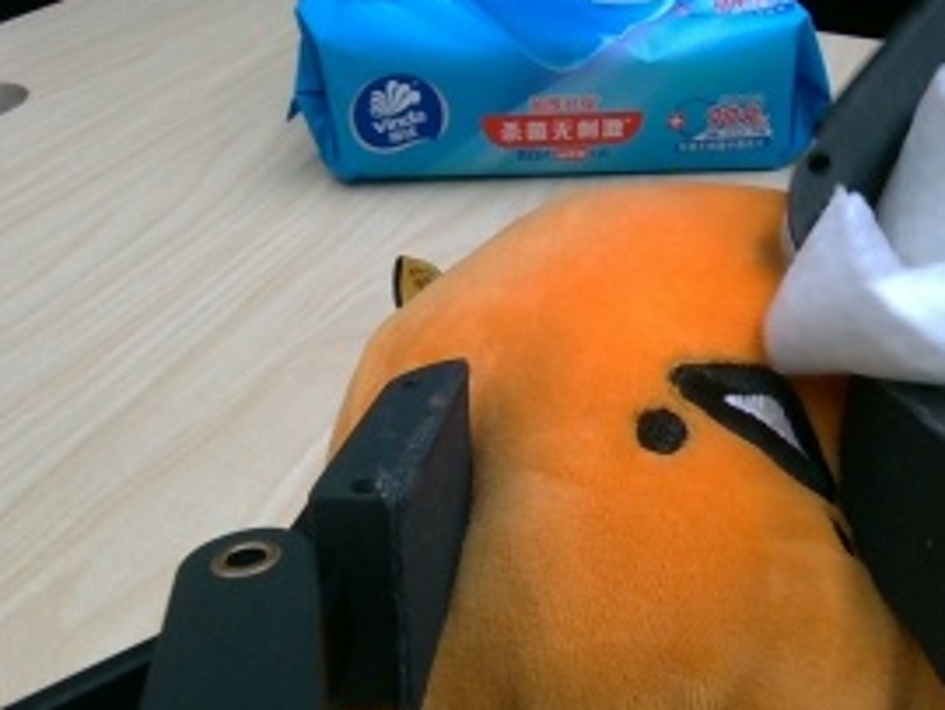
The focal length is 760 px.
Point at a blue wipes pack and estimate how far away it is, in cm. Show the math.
Location: (502, 61)
Endpoints: (299, 64), (820, 64)
Size in the image = 820 − 299 = 521 px
Actual size ≈ 19.5 cm
Depth = focal length × actual size / size in the image = 760 × 19.5 / 521 = 28.4 cm
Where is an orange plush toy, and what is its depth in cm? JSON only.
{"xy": [677, 648], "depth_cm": 9.0}
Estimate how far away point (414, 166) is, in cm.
29.4
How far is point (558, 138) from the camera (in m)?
0.29
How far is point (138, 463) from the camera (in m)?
0.20
